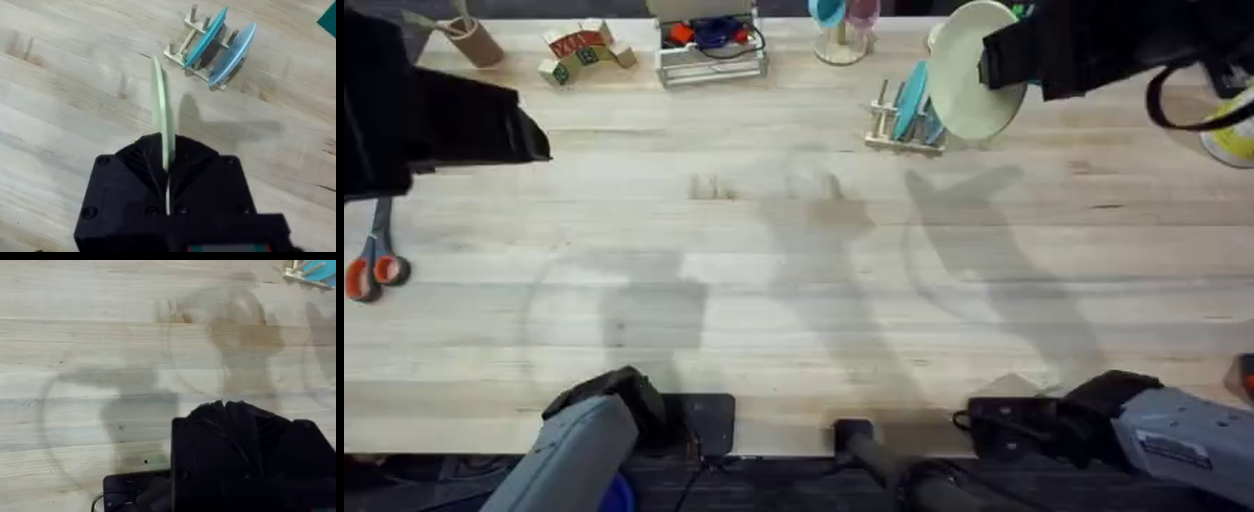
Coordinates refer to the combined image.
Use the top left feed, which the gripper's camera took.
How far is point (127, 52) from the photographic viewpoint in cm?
46.9

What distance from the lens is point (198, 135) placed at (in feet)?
1.515

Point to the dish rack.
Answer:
(193, 43)

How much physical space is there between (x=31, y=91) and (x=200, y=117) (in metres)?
0.317

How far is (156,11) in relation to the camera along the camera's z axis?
1.537 ft

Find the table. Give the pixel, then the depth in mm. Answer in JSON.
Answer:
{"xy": [43, 105], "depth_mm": 472}

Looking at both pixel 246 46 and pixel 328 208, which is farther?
pixel 328 208

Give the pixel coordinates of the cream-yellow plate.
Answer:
(161, 105)

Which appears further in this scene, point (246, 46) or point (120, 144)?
point (120, 144)

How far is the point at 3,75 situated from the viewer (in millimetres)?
476

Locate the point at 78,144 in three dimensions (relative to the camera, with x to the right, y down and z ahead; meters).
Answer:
(-0.165, 0.034, 0.469)

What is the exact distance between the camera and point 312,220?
45.1 centimetres

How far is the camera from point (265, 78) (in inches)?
18.08

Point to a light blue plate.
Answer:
(232, 52)

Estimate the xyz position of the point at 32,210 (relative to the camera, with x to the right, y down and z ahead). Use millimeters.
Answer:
(-249, 157, 469)

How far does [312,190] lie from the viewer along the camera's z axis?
1.484 ft

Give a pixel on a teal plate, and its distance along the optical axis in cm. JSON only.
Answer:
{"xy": [207, 35], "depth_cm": 34.7}

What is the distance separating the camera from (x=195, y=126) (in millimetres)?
462

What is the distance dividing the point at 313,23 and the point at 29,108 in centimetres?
53.9

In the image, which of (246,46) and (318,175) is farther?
(318,175)

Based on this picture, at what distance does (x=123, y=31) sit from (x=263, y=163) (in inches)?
13.74

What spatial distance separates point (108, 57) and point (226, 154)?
0.278 m
